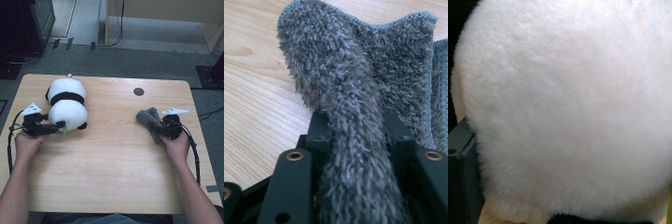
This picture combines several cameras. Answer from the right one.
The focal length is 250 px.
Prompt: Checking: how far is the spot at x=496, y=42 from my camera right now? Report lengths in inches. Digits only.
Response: 3.3

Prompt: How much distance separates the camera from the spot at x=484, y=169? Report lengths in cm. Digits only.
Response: 8.0

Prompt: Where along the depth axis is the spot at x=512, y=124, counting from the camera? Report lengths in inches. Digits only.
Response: 2.9

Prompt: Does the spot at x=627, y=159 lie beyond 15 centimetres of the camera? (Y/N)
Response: N

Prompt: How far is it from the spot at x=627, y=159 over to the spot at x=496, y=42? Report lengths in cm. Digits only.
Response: 5.5

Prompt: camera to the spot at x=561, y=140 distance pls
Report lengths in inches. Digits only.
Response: 2.8

